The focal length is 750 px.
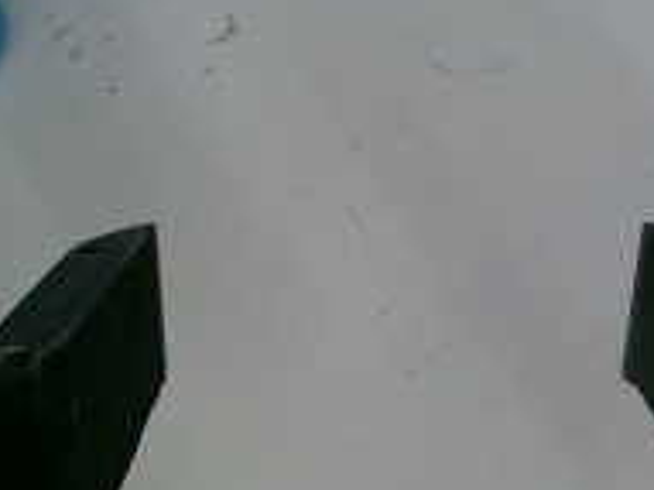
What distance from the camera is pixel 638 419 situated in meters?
0.311

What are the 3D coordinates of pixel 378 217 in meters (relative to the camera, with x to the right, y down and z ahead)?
(0.022, -0.012, 0.312)

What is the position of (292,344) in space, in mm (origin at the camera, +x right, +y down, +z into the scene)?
(-14, 42, 314)

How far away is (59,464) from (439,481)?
0.865 feet

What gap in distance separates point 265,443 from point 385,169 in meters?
0.126

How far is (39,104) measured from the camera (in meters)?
0.314

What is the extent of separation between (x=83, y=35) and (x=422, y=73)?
14.4 centimetres

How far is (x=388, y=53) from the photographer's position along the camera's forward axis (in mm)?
311

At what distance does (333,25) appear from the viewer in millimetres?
311

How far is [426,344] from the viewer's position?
1.025 ft

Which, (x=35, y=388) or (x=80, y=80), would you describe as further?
(x=80, y=80)

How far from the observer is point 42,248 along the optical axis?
315 millimetres

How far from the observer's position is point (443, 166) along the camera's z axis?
31.1cm

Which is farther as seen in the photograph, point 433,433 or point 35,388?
point 433,433

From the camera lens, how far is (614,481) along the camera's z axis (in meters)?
0.312

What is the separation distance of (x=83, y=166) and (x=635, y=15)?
0.240 meters

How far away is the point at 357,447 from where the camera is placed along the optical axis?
314mm

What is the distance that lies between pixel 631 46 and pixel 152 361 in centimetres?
27.5

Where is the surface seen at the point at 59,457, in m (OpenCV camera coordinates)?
(-0.026, 0.021, 0.072)

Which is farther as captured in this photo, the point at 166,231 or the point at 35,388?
the point at 166,231

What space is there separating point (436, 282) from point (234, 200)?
9.1 centimetres
